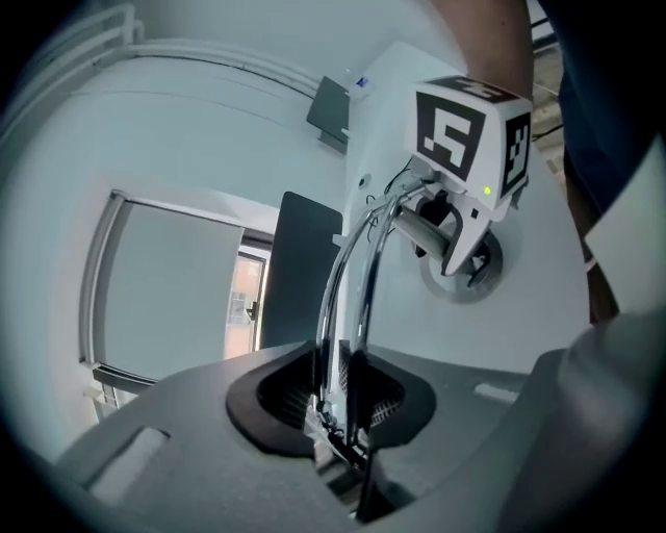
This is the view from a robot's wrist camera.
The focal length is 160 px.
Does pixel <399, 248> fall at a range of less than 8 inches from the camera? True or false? false
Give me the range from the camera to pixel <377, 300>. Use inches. about 15.8 inches
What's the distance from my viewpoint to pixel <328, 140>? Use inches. about 28.1 inches
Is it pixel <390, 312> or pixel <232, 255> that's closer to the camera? pixel <390, 312>
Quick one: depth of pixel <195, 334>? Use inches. about 17.9 inches
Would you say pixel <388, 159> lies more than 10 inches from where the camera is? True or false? true
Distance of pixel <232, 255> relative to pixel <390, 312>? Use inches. about 24.4 inches
